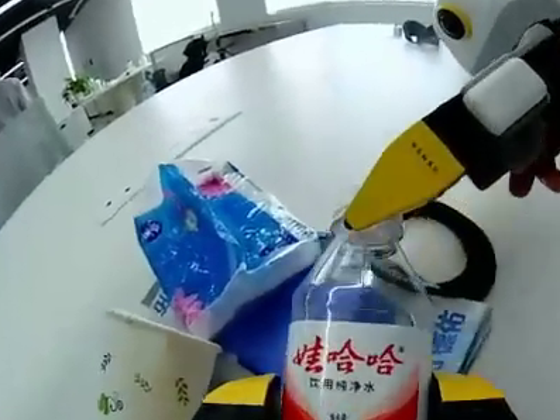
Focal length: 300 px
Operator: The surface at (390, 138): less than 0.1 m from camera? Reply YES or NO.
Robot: NO
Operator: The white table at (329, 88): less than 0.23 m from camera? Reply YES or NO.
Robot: NO
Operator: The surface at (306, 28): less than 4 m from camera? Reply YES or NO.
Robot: YES
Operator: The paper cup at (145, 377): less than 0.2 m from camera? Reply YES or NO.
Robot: YES
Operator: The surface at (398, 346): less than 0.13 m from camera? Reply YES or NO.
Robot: YES
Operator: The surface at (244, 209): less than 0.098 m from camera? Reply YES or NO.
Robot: NO
